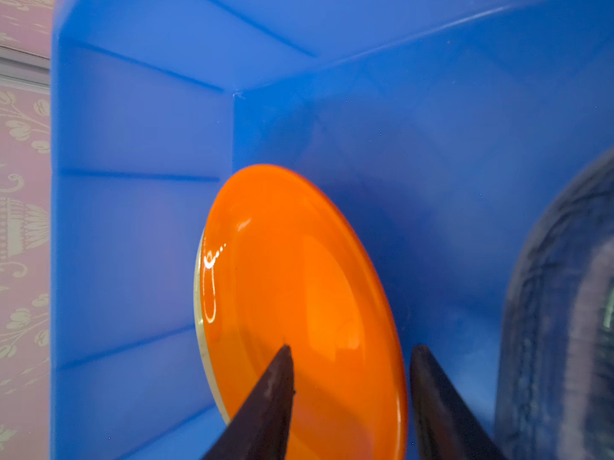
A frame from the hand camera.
In camera coordinates, the orange plate at (284, 267) has a depth of 15.4 cm.
Laterally, the orange plate at (284, 267) lies away from the gripper tips by 3.5 cm to the left.
